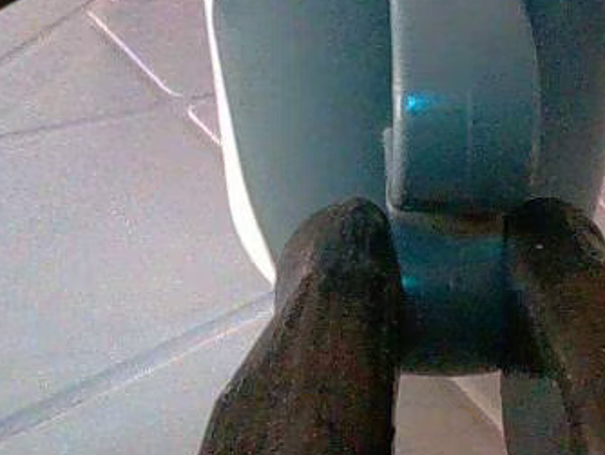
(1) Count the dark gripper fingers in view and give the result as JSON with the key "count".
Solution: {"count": 2}
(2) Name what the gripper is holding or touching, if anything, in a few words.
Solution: a smooth blue-grey object
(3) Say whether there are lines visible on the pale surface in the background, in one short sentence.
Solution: Yes, there are lines on the pale surface.
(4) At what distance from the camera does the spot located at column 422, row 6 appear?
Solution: 85 mm
